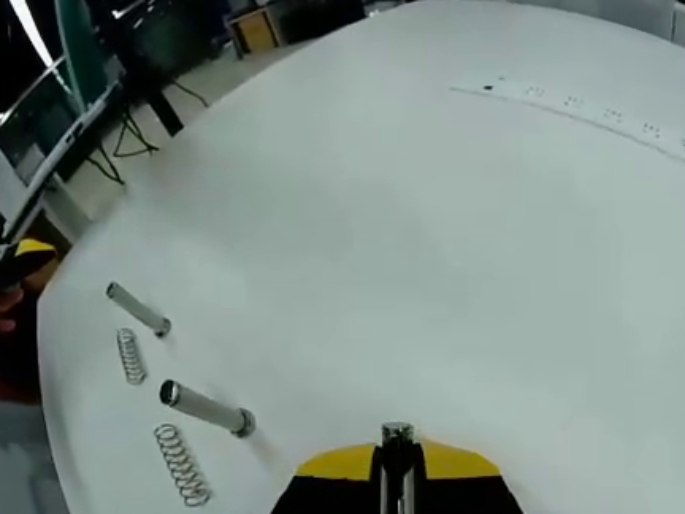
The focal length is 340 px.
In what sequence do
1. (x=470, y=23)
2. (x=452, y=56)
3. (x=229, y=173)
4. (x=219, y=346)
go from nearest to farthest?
1. (x=219, y=346)
2. (x=229, y=173)
3. (x=452, y=56)
4. (x=470, y=23)

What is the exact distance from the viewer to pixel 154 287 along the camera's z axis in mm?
271

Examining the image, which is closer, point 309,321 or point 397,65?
point 309,321

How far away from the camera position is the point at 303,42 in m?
4.256

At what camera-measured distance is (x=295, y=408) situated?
160 millimetres

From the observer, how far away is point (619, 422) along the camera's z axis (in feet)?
0.321

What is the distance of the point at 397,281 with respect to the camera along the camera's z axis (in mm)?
188

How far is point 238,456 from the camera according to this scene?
0.152 metres

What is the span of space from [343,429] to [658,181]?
282 mm

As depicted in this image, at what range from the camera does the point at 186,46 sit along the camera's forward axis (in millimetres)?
4311

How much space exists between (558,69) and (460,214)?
31.1 centimetres

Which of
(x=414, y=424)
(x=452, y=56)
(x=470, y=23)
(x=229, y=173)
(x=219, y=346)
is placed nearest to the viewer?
(x=414, y=424)

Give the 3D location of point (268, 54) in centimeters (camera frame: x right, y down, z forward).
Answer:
(-118.5, -305.1, 432.6)

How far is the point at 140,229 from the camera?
0.359 metres

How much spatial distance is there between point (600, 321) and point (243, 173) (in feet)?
1.086

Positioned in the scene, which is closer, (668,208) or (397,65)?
(668,208)

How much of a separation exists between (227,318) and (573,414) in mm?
210

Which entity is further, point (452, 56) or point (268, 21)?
point (268, 21)

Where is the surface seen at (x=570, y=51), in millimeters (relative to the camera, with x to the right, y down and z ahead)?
(320, -328, 350)

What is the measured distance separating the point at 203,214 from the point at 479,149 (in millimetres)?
256

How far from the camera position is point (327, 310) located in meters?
0.192

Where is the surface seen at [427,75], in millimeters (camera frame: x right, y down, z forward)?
(96, -228, 364)

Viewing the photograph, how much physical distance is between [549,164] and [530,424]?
187 millimetres
